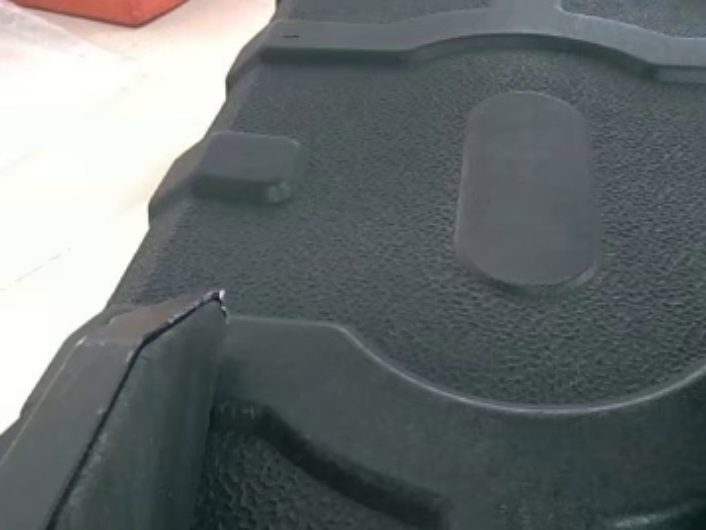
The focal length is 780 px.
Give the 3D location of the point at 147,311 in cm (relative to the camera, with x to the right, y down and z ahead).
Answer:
(-2.3, 0.5, 9.1)

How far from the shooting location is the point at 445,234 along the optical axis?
12.1 centimetres

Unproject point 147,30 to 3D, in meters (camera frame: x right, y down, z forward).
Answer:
(-0.080, -0.091, 0.315)

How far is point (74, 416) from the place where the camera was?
6.7cm

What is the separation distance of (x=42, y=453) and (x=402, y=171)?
0.09 meters

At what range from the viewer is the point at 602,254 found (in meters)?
0.12

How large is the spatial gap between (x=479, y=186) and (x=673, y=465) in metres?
0.06

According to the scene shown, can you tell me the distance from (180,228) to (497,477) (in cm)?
7.0

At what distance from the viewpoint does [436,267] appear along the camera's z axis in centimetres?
11.6

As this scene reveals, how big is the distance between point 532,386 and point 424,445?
17 millimetres

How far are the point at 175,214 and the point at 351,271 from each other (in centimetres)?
3.6

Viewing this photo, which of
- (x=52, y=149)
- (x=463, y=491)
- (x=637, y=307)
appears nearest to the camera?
(x=463, y=491)

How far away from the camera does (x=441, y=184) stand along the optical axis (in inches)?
5.17

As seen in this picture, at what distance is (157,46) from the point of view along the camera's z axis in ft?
0.99

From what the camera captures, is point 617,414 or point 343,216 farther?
point 343,216

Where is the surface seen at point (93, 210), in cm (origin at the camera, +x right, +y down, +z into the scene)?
(-7.2, -1.5, 22.8)

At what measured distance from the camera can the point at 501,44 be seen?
0.17m

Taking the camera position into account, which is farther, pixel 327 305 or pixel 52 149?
pixel 52 149

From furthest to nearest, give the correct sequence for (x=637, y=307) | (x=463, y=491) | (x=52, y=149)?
(x=52, y=149)
(x=637, y=307)
(x=463, y=491)

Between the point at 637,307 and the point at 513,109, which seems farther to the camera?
the point at 513,109

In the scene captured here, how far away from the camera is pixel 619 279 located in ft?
0.36

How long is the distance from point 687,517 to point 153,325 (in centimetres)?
6.0

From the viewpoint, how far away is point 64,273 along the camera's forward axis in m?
0.21
